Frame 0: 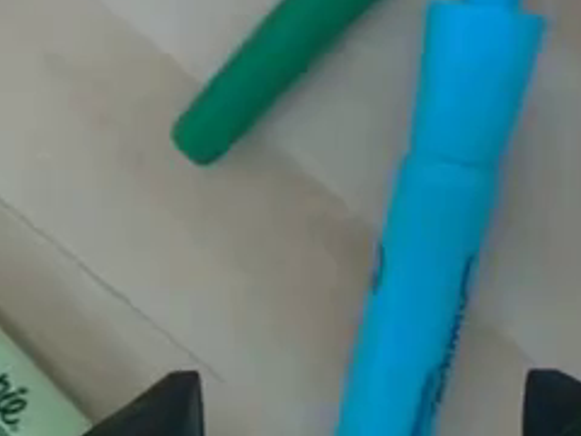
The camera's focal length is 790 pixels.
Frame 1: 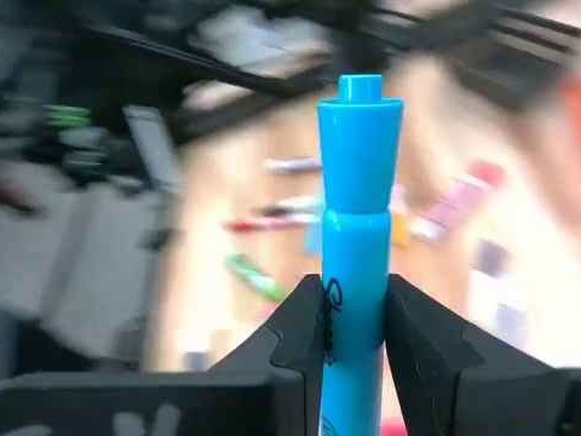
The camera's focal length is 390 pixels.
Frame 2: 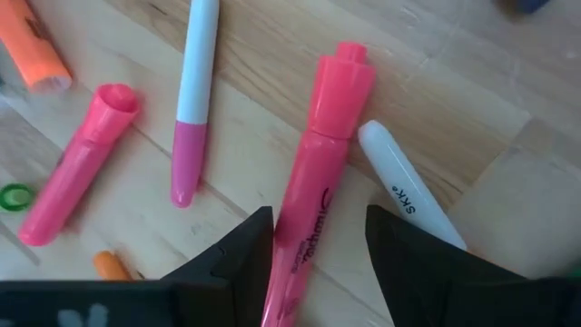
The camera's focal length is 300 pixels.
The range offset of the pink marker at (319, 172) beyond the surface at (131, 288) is 6.0 cm.
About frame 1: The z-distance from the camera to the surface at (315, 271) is 46.9 cm.
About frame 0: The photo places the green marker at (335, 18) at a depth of 13.0 cm.
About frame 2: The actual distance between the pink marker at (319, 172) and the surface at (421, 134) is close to 3.5 cm.
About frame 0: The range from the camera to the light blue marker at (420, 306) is 13.0 cm.
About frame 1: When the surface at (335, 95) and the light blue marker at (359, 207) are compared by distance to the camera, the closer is the light blue marker at (359, 207).
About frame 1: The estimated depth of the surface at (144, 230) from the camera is 64.8 cm.
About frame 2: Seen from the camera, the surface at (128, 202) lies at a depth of 15.5 cm.
